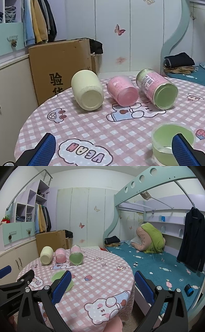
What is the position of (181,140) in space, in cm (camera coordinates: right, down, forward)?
(5.5, 4.0, 9.2)

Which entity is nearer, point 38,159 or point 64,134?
point 38,159

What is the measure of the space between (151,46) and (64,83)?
3.672ft

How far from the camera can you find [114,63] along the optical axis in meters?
1.82

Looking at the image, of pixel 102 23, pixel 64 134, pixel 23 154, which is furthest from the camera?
pixel 102 23

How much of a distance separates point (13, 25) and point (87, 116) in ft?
3.65

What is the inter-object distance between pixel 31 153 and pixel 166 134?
20.2 centimetres

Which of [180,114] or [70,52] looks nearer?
[180,114]

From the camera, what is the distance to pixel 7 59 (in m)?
1.00

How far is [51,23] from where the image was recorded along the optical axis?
1.51 metres

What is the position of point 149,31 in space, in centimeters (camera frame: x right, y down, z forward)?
(54.2, -61.4, 166.1)

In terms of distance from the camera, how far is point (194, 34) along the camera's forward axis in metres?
1.59

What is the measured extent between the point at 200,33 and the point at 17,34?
1.99 metres

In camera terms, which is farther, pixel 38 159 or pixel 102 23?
pixel 102 23

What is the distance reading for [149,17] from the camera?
63.31 inches

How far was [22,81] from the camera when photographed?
104.7cm

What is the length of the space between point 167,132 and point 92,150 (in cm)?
12.6

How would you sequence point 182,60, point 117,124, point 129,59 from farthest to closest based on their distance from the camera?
point 129,59 > point 182,60 > point 117,124

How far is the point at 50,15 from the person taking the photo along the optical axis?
1.50 metres

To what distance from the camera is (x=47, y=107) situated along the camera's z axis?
40.1 cm

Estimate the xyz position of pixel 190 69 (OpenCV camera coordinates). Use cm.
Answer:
(94.6, -16.1, 147.3)

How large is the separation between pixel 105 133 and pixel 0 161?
0.84 meters

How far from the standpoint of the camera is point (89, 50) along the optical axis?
1380 millimetres
